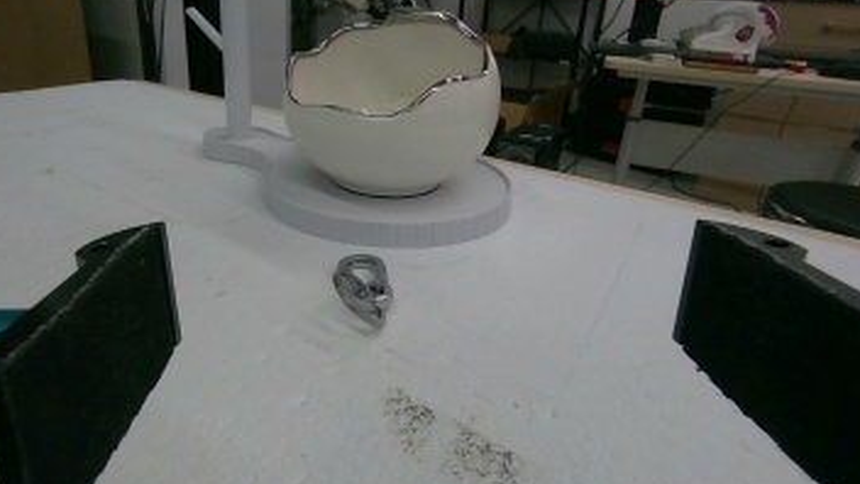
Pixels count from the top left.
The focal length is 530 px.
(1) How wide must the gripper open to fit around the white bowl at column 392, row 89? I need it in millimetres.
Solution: 122 mm
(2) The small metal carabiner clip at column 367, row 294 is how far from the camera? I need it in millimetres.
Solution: 243 mm
